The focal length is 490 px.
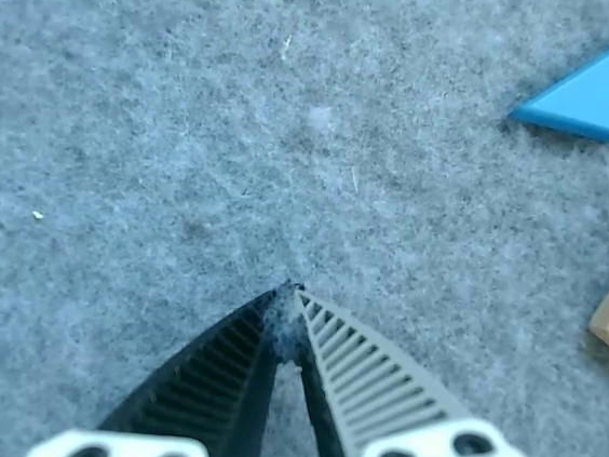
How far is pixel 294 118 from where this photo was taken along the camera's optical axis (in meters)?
0.13

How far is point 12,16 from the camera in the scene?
0.439ft

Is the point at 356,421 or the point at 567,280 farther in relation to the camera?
the point at 567,280

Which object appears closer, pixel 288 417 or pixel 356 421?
pixel 356 421

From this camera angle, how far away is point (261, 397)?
0.10 m

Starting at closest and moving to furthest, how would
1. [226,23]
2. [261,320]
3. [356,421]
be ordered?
[356,421] → [261,320] → [226,23]

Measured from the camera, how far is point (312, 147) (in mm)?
133

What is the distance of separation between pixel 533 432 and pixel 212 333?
91 mm

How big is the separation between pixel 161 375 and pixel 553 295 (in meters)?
0.10

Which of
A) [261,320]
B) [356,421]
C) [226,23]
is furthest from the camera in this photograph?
[226,23]

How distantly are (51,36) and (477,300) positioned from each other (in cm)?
13.6

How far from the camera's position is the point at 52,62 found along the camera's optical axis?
0.436 ft

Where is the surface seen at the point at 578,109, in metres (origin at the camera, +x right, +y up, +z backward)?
(0.073, 0.032, -0.129)

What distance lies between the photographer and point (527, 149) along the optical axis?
0.14m

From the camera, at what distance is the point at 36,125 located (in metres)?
0.13

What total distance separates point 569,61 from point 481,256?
0.06 m

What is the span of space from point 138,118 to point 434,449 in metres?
0.11

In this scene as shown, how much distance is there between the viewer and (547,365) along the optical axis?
132mm

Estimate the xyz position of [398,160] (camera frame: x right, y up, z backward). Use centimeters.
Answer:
(2.6, 1.9, -13.4)

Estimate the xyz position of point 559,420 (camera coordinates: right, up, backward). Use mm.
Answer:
(69, -52, -131)

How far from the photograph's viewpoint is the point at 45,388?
0.410 feet

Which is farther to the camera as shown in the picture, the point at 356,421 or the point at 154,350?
the point at 154,350

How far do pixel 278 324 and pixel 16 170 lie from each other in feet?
0.26
